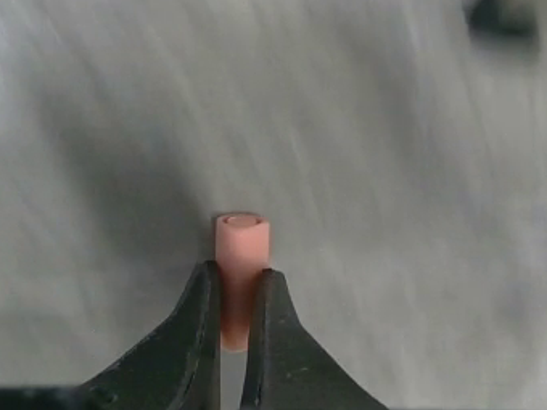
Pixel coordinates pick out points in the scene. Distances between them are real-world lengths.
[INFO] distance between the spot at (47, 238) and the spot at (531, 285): 5 inches.
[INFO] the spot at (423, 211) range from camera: 7 inches.
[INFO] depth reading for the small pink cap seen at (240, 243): 6 inches.
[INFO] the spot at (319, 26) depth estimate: 6 inches.
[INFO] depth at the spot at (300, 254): 6 inches.
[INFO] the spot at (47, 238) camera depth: 6 inches.
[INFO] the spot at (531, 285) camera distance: 7 inches.
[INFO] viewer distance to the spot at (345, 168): 6 inches.
